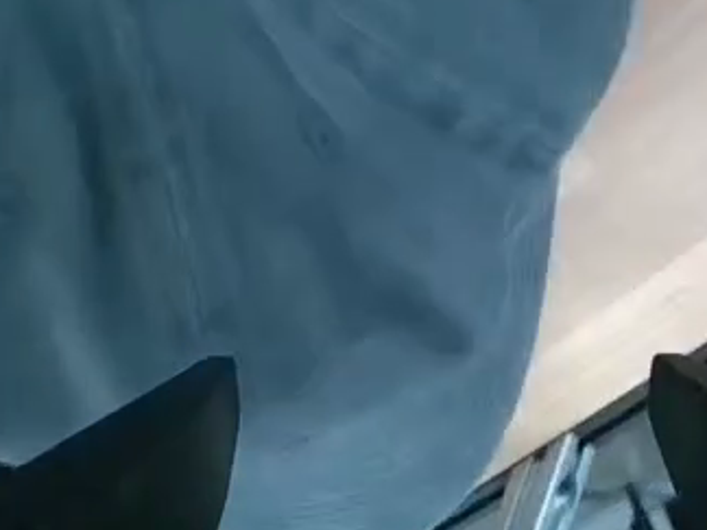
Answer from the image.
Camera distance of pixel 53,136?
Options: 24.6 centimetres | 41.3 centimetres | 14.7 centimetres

14.7 centimetres

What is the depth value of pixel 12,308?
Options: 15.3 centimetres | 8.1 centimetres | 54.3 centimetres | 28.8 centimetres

15.3 centimetres

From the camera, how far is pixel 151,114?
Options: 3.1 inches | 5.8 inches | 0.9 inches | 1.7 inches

5.8 inches

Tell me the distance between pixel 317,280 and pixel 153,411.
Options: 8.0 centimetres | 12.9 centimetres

8.0 centimetres

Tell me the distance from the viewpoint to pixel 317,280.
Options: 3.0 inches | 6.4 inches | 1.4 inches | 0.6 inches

6.4 inches

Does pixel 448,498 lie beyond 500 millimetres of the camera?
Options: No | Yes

No

